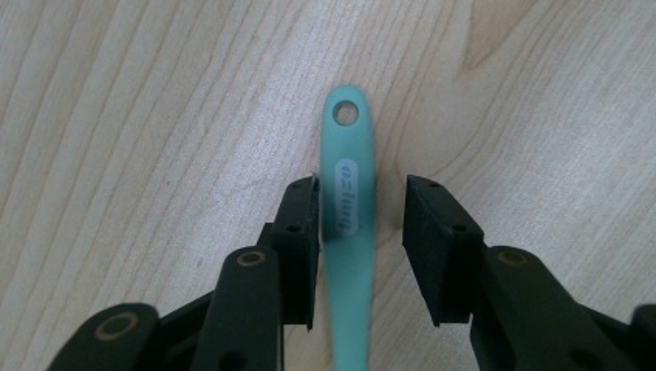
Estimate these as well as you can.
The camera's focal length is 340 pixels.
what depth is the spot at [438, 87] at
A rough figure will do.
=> 0.10 meters
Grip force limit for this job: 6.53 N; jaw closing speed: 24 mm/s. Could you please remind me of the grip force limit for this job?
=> The grip force limit for this job is 6.53 N.
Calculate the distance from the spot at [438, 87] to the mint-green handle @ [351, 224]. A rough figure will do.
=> 0.05 meters
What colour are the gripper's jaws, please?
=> The gripper's jaws are black.
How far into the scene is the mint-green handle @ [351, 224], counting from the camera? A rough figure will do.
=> 0.09 meters
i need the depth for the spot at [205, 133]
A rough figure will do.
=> 0.11 meters
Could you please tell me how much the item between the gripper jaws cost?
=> I'm afraid I can't tell its price from the photo.
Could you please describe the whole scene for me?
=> A slim handle with a hole near its rounded end lies on a surface with a wood-grain pattern. The two dark jaws of a gripper reach in from the bottom of the view, one on either side of it. The handle runs out of view at the bottom edge.
